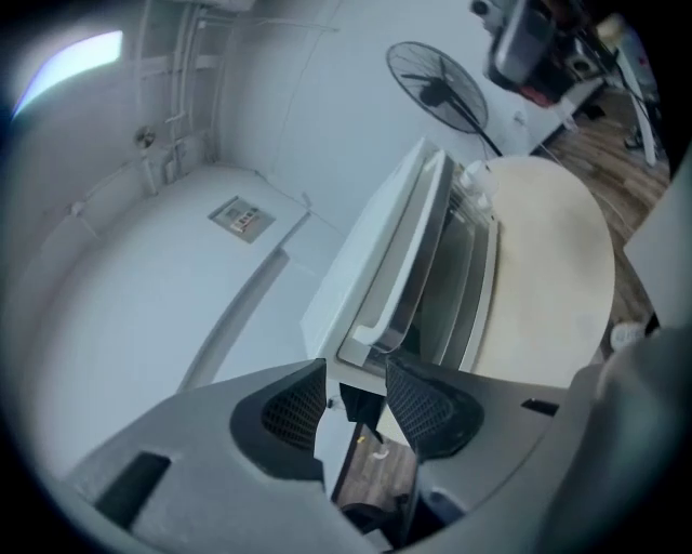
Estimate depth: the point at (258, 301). 1299 millimeters from the camera.
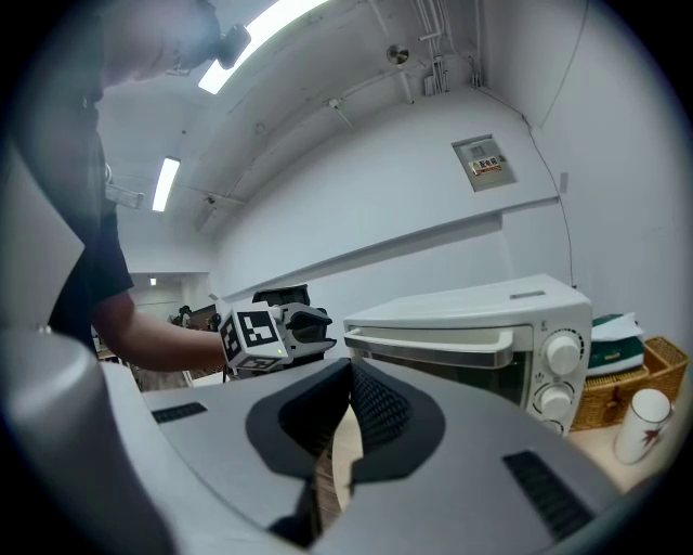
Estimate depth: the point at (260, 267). 2384 millimeters from the camera.
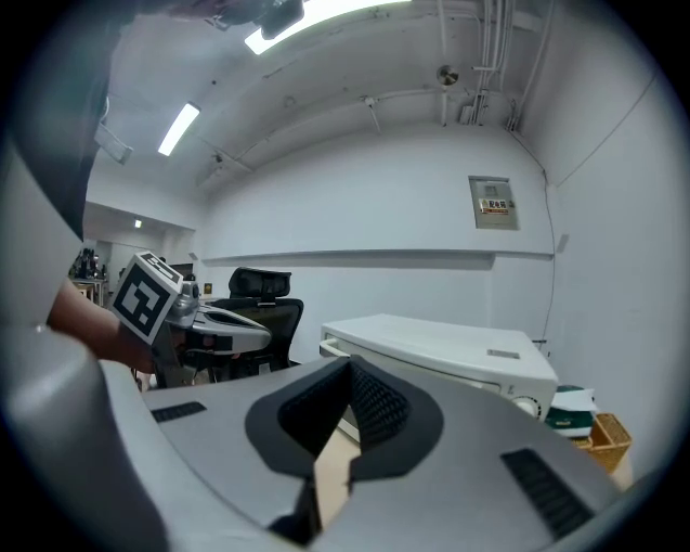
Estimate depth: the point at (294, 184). 1995 millimeters from the camera.
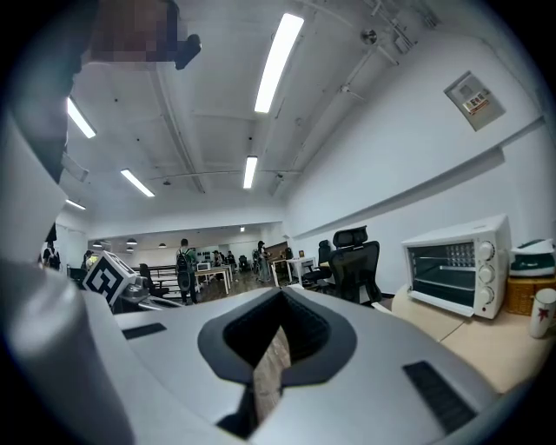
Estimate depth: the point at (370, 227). 1851 millimeters from the camera.
